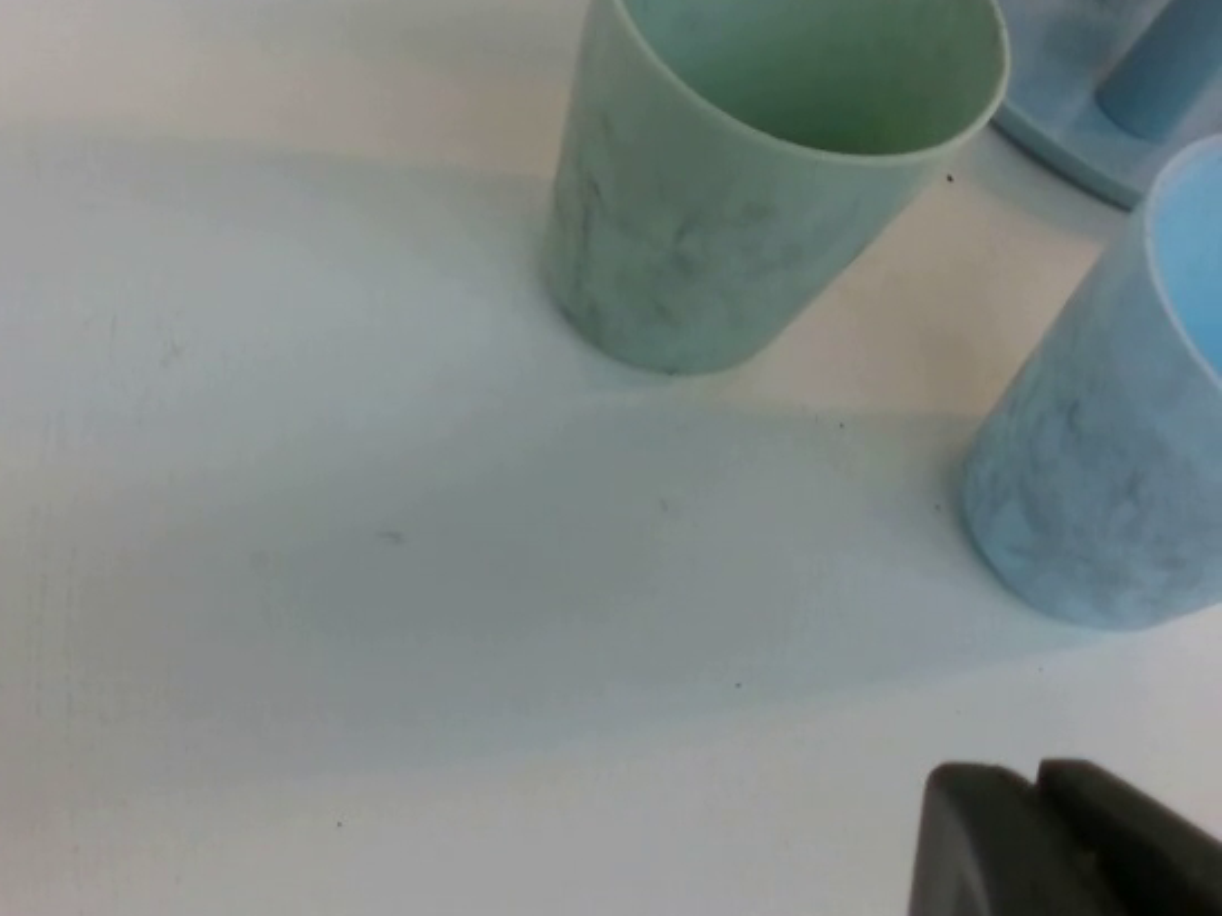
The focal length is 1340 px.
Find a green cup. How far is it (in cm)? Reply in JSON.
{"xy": [776, 157], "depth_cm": 23.7}
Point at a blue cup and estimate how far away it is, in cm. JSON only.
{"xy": [1122, 447], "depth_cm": 25.3}
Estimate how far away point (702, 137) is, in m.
0.240
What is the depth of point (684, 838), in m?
0.263
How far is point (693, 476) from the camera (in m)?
0.305
